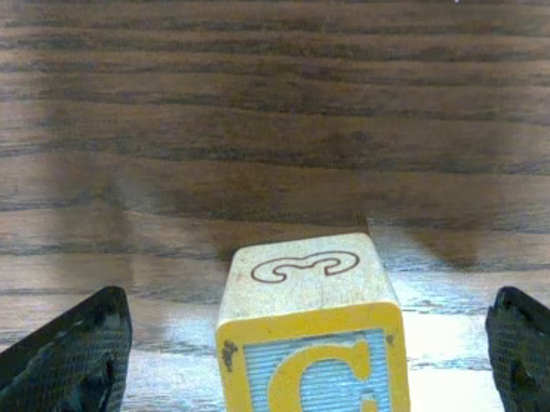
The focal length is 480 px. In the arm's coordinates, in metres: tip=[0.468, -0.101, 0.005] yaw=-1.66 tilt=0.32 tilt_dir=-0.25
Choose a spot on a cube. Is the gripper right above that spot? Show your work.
Cube: at (310, 328)
Spot straight below the gripper: (301, 316)
Offset right in the picture ≈ 0.000 m
Offset up in the picture ≈ 0.008 m (as if seen from straight overhead; perspective puts the point's pixel below the landing spot)
Picture right, in the arm's axes = (cos(yaw), sin(yaw)) = (cos(-1.66), sin(-1.66)) = (-0.089, -0.996)
Picture up, in the arm's axes = (-sin(yaw), cos(yaw)) = (0.996, -0.089)
Move = offset right × picture right + offset up × picture up = 0.000 × (-0.089, -0.996) + 0.008 × (0.996, -0.089) = (0.008, -0.001) m
New position = tip + move = (0.468, -0.101) + (0.008, -0.001) = (0.476, -0.102) m
Distance to move = √(0.008² + (-0.001)²) = 0.008 m
Lined up (within 0.02 m)? 0.008 < 0.02, so yes
